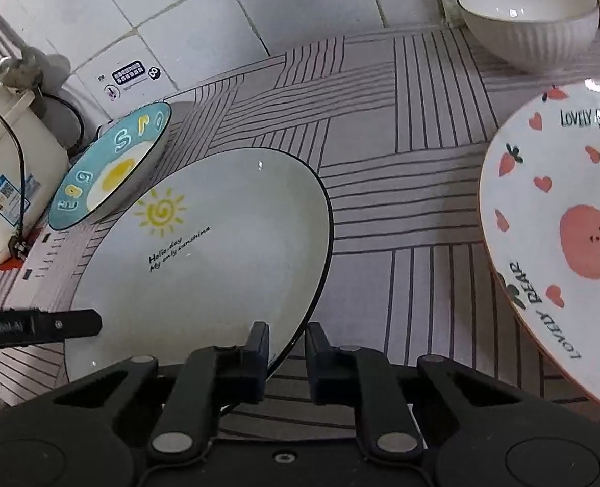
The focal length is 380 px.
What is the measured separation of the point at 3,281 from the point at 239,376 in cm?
54.5

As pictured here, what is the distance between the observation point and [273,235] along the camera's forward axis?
0.755ft

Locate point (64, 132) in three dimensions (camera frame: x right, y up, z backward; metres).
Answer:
(-0.414, 0.198, -0.559)

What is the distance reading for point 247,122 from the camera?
35.2 cm

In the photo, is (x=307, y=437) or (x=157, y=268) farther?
(x=157, y=268)

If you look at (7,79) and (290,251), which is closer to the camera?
(290,251)

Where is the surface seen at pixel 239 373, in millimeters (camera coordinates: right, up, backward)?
(-16, -33, -93)

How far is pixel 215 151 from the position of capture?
1.135ft

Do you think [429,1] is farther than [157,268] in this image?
Yes

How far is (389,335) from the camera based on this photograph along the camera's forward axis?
0.170 m

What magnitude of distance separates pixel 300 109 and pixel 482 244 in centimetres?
21.6

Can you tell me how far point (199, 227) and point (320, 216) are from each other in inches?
4.36

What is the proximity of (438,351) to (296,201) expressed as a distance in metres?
0.116

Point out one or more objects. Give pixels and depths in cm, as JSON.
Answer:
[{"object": "white plate", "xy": [208, 262], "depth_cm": 24.9}, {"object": "blue fried-egg plate", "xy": [111, 170], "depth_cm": 43.1}, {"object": "pink bunny plate", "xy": [596, 252], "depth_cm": 14.0}]

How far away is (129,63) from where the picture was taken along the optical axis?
0.467 meters

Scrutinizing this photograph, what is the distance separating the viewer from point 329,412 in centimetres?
15.9

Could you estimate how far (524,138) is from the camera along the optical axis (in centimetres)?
17.3

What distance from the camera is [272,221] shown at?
0.767 feet
